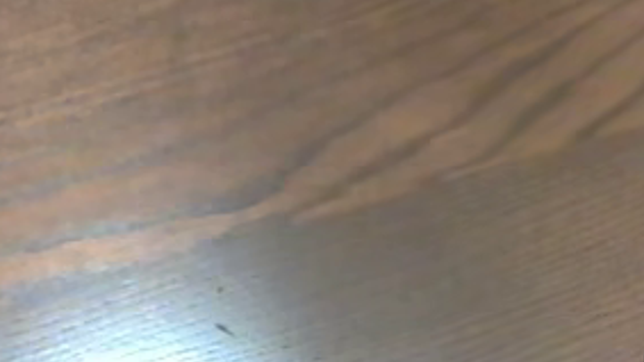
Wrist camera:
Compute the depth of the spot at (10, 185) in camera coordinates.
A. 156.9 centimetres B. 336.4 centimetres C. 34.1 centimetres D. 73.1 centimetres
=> C
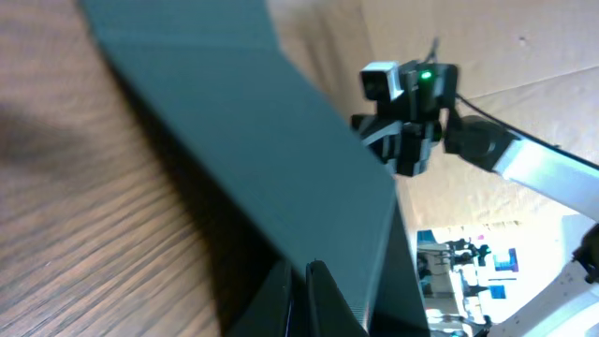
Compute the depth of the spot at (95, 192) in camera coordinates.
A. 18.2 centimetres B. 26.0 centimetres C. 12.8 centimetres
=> C
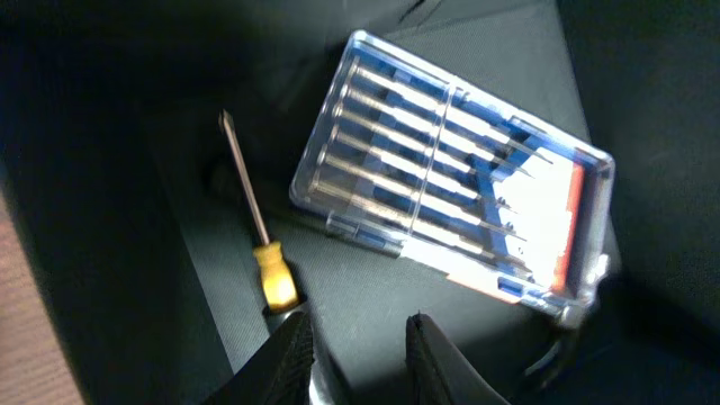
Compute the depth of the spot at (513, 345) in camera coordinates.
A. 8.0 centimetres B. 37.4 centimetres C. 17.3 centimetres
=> C
